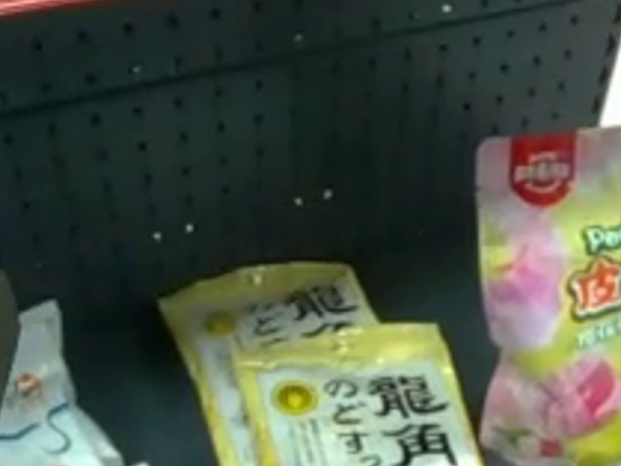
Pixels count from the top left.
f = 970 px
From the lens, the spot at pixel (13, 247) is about 23 inches away.
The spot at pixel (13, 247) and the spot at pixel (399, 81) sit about 10 inches from each other.
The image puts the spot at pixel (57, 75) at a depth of 21 inches.
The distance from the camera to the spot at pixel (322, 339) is 23 inches.
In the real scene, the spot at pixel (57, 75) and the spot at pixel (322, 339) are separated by 8 inches, point to point.
